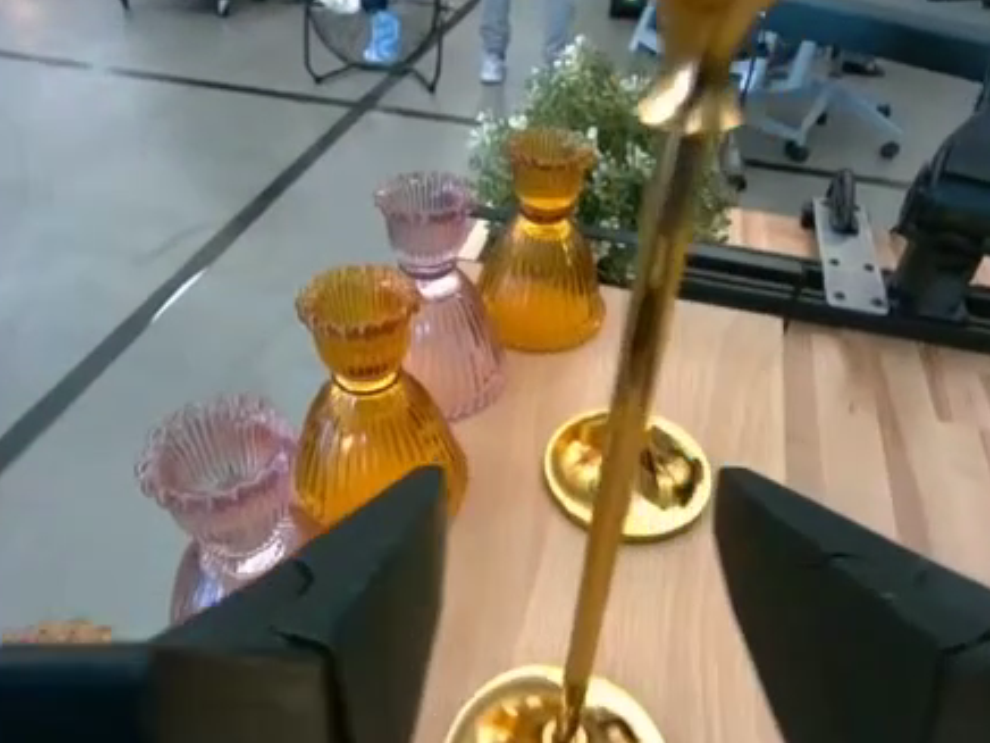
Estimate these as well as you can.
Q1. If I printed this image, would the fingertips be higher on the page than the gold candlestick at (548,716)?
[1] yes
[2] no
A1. 1

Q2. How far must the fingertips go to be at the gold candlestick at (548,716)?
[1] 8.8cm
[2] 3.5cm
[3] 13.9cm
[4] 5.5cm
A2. 3

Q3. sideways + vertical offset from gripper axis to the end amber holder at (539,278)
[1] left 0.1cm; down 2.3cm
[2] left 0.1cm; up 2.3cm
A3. 1

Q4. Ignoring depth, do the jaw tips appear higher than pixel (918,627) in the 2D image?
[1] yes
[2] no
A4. 1

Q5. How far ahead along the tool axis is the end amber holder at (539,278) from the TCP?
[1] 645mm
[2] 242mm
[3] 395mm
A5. 2

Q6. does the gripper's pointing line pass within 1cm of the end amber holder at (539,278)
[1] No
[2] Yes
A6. 1

